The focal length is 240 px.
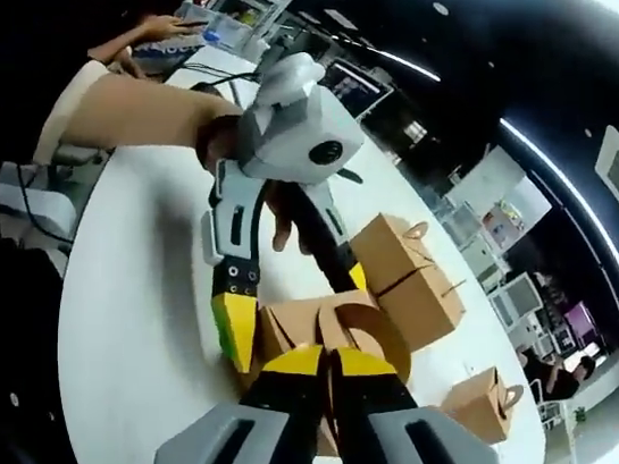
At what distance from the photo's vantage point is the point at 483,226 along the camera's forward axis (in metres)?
3.137

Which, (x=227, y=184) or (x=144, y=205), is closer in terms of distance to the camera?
(x=227, y=184)

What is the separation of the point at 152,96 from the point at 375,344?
0.909ft

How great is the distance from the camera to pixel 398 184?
952mm

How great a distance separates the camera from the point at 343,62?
67.9 centimetres

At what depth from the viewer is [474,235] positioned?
2.662 metres

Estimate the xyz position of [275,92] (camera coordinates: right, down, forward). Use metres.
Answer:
(-0.022, -0.082, 0.124)

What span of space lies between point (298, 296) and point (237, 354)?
141 millimetres

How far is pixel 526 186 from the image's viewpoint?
2694 mm

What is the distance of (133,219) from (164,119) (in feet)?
0.326

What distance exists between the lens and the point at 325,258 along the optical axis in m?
0.204

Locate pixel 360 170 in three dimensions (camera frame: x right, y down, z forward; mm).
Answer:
(159, -194, 729)

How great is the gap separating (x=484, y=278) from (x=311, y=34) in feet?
20.140

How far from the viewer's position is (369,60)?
4394mm

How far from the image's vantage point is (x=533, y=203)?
2581mm

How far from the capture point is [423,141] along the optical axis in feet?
15.042

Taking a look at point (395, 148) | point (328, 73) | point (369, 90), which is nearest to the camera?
point (369, 90)

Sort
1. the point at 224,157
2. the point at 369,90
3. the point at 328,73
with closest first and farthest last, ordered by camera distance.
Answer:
the point at 224,157 < the point at 369,90 < the point at 328,73

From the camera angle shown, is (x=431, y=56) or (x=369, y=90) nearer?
(x=369, y=90)

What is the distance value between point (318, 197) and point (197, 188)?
0.162m

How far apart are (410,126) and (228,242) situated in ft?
18.203

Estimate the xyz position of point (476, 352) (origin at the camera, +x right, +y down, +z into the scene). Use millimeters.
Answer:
(389, 287, 413)

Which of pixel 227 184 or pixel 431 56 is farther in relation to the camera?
pixel 431 56
